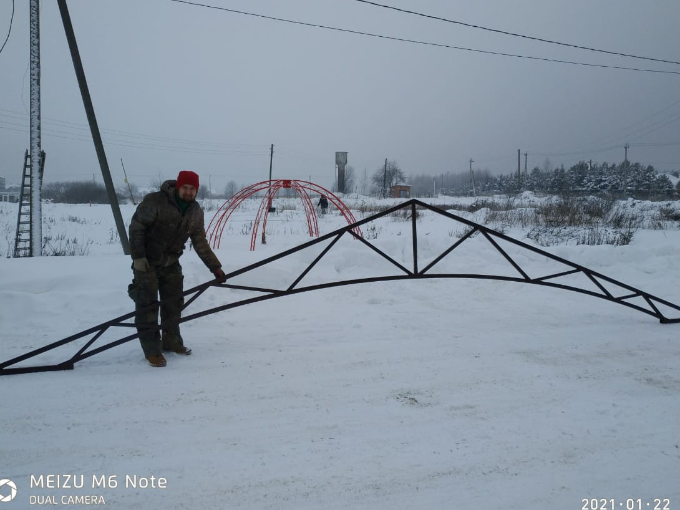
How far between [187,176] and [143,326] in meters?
1.65

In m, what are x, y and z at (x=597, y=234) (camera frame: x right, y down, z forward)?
(7.59, -0.61, 11.91)

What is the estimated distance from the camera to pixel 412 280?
7.81m

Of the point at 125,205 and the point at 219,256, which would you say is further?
the point at 125,205

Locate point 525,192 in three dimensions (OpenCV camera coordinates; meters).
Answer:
(23.11, -7.85, 50.21)

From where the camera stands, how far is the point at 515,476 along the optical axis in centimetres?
265

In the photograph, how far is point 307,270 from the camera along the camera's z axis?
4719mm

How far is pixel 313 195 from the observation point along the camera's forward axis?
6077 centimetres

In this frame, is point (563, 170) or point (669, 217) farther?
point (563, 170)

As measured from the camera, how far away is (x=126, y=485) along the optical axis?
2.56 metres

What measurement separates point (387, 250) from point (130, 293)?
20.6 ft

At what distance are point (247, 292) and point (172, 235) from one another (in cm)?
268

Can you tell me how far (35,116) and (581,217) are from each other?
17614 mm

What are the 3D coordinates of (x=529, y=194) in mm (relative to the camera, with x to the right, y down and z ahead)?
(21418, -6823, 45471)

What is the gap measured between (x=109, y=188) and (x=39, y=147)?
2179 millimetres

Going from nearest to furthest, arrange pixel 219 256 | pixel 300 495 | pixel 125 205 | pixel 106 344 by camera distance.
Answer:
1. pixel 300 495
2. pixel 106 344
3. pixel 219 256
4. pixel 125 205

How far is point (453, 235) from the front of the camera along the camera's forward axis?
11.8 m

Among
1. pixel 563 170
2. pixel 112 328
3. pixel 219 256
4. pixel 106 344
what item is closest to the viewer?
pixel 106 344

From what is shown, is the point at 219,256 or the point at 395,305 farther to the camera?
the point at 219,256

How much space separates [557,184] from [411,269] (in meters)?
62.6

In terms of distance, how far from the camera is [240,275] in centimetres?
748

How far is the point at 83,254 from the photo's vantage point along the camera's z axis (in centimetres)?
1002

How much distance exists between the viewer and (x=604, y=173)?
66.7 metres
